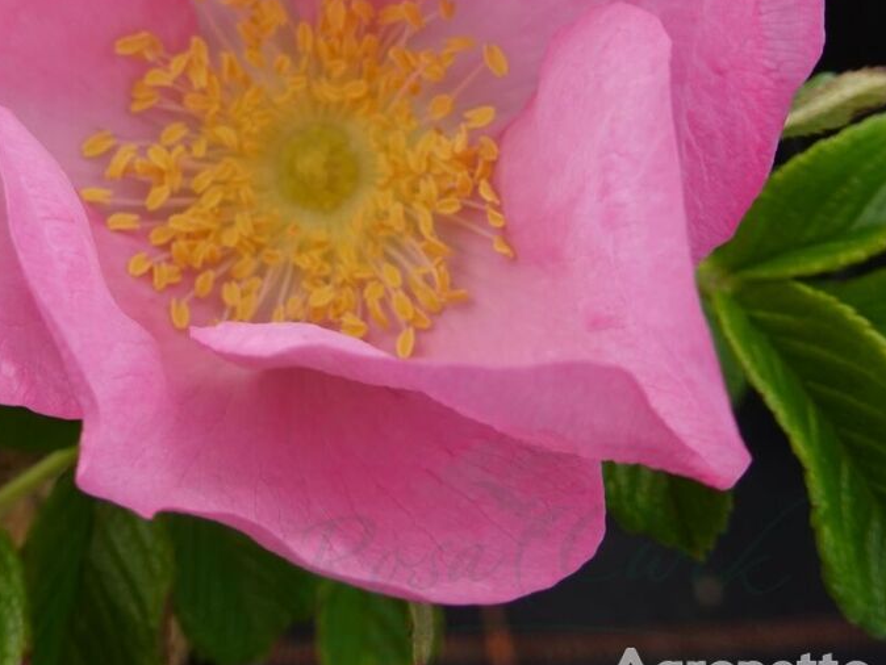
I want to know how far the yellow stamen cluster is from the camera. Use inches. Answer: 7.6
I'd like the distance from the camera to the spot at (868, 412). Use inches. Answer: 6.3
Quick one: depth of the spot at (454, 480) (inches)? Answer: 6.1
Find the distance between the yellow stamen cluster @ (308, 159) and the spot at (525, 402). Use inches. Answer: 2.2
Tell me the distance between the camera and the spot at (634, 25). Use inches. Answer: 5.9
